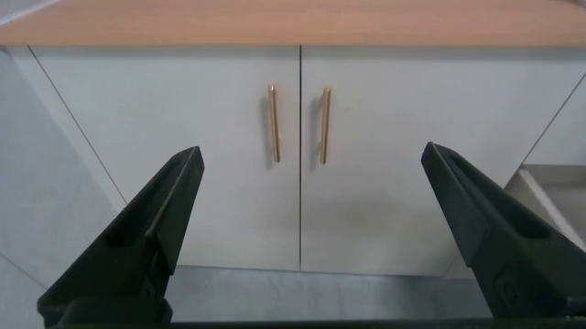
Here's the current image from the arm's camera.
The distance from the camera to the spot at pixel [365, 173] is 21.3 in.
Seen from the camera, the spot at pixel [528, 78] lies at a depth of 15.5 in.
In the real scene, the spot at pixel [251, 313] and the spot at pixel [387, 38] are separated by 31.0 in, point to point.
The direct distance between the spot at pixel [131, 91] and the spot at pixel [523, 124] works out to 23.4 in.
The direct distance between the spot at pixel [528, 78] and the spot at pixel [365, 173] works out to 10.7 in.
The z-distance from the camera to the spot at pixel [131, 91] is 16.7 in.
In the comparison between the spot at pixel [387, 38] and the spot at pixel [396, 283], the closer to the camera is the spot at pixel [387, 38].
